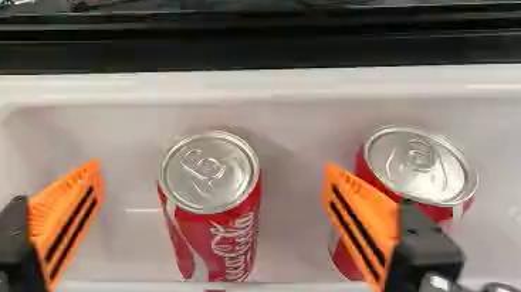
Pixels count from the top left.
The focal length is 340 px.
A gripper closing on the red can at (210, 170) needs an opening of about 5.1 cm.
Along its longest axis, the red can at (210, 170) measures 9.2 cm.
